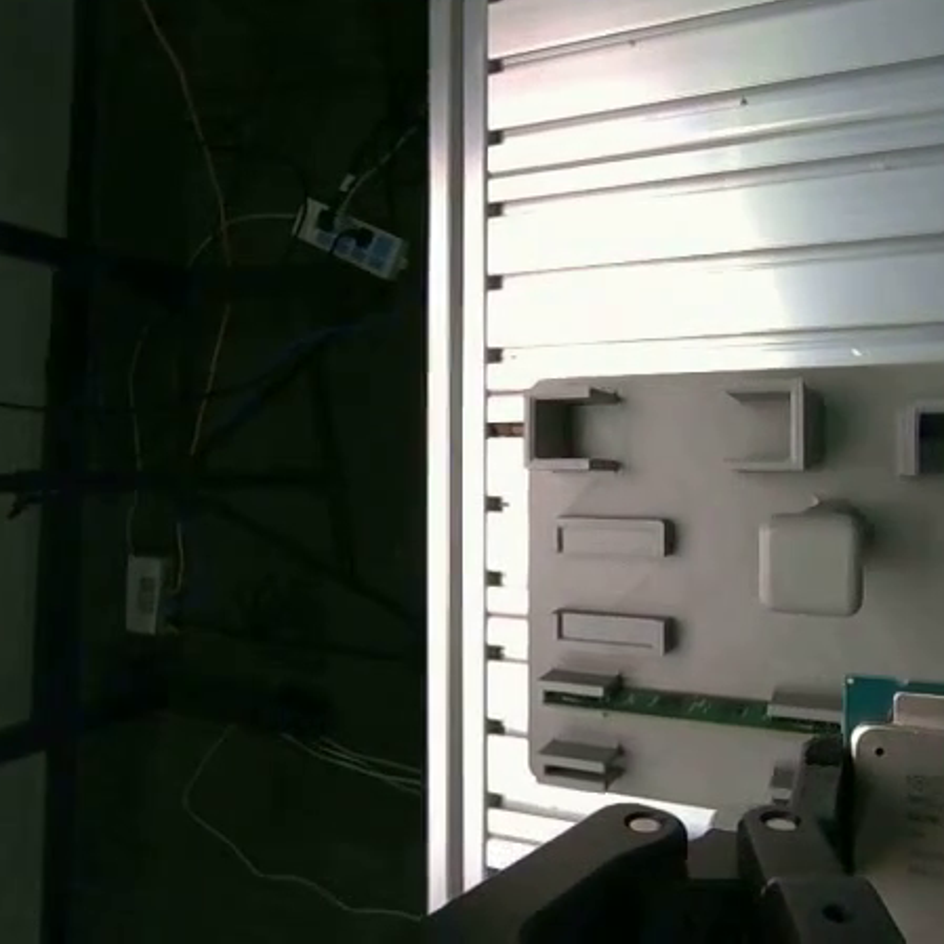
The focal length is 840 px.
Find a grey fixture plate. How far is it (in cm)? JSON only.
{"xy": [686, 503], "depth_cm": 37.6}
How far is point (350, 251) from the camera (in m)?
1.410
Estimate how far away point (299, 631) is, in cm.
143.2
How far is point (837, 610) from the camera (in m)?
0.237
